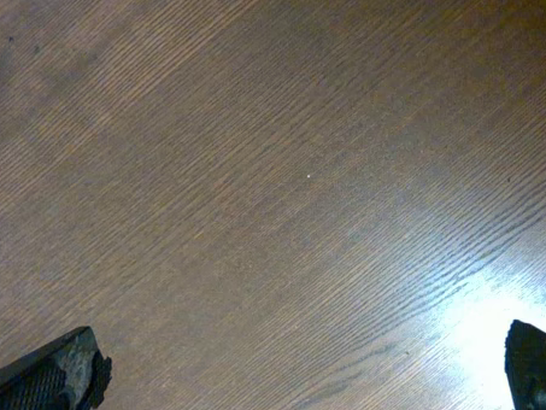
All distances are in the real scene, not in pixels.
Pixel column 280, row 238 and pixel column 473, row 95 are one hundred eighty-nine millimetres apart.
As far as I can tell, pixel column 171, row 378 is three hundred three millimetres from the camera.
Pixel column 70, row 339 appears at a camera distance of eighty-six millimetres.
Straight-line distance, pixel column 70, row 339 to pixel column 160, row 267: two hundred eighteen millimetres.
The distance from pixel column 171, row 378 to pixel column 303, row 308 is one hundred fifteen millimetres.
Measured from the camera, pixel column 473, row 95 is three hundred two millimetres away.
